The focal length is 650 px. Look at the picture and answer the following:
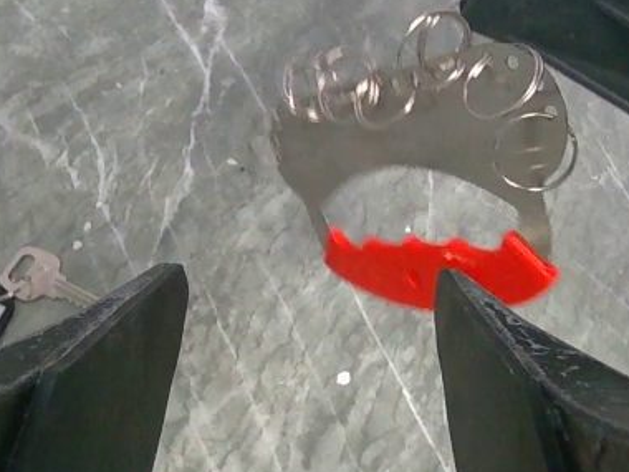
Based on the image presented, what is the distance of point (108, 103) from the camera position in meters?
0.350

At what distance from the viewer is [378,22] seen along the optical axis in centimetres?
44.0

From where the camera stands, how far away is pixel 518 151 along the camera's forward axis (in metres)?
0.195

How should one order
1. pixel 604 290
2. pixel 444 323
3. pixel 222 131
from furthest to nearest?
pixel 604 290, pixel 222 131, pixel 444 323

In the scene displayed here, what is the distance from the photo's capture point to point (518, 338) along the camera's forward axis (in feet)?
0.326

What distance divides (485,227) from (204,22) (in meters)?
0.213

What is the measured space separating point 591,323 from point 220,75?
0.880 ft

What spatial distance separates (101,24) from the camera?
370 mm

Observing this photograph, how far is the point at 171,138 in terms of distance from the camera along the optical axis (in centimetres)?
35.4

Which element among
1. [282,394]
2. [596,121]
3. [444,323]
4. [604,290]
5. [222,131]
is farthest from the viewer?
[596,121]

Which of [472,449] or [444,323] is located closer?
[472,449]

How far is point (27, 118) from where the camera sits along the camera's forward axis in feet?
1.091

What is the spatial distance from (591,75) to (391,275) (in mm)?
107

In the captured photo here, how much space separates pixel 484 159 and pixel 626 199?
0.966 feet

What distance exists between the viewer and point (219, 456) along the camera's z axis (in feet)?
0.966

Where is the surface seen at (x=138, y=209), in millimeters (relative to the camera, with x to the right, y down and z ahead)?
(-89, -14, 331)

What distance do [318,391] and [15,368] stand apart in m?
0.242

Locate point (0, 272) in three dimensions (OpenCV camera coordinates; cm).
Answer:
(-14.2, 1.6, 29.8)

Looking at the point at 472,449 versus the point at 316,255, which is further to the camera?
the point at 316,255

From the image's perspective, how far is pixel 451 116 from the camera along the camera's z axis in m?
0.199

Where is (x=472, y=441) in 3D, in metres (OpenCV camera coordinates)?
(0.027, 0.035, 0.112)

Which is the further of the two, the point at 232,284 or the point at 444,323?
the point at 232,284

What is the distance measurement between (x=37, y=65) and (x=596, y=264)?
0.353 m
